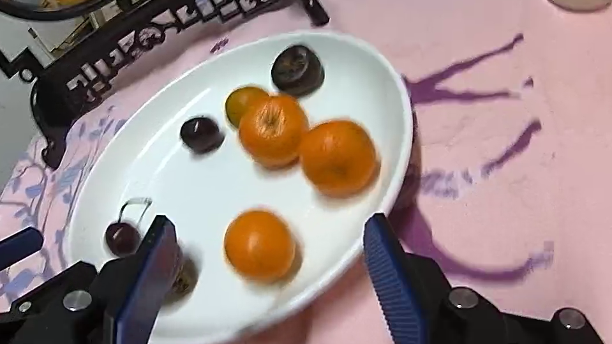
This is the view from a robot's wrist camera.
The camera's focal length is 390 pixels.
Question: If the robot picked up the white plate seen at (x=201, y=191), would it need to carry it left or right to reach the orange seen at (x=336, y=151)?
Answer: Right

Question: Is the orange seen at (x=336, y=151) too wide to fit between gripper fingers opened all the way to 0.058 m? (Y/N)
Answer: N

